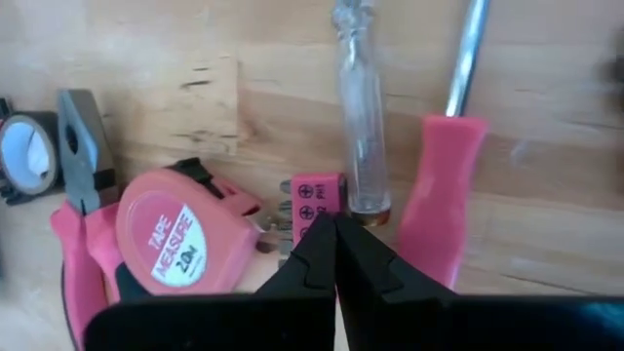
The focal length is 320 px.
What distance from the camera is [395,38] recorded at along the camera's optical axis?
0.100 meters

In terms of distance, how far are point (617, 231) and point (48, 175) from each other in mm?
232

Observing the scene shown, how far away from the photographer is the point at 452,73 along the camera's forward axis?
96 mm

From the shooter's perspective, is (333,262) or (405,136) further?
(405,136)

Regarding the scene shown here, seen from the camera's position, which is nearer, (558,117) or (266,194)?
(558,117)

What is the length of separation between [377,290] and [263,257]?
0.082m

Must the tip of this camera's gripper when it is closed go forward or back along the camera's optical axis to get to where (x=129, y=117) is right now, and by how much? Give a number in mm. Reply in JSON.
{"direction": "forward", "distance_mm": 39}

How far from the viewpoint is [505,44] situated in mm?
90

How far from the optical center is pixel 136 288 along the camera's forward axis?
0.143 metres

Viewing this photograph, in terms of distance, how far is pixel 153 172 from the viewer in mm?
124

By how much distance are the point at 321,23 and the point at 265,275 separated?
103mm

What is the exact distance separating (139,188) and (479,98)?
127 mm

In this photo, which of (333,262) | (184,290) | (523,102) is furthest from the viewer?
(184,290)

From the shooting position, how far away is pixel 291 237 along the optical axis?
128mm

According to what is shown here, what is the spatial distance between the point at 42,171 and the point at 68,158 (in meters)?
0.034

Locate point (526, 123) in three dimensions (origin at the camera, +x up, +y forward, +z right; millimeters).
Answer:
(15, 92, 64)

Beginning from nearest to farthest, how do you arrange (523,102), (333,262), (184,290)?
(333,262) → (523,102) → (184,290)

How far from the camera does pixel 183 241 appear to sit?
0.122 meters

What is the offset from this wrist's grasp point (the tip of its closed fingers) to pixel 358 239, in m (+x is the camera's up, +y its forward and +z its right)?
(0.002, -0.027, 0.002)

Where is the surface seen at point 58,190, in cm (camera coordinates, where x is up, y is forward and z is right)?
(-0.8, 16.7, -13.4)

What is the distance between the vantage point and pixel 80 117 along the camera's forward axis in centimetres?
13.7

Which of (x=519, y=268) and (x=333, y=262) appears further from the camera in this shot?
(x=519, y=268)

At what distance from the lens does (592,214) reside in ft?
0.298

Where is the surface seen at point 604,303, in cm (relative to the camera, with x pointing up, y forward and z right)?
(-1.5, 3.6, 3.4)

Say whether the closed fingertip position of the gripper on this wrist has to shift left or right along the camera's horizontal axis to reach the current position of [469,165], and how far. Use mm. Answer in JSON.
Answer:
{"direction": "right", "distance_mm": 35}

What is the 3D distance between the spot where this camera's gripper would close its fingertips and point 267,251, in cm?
4.1

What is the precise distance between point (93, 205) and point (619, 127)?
197 mm
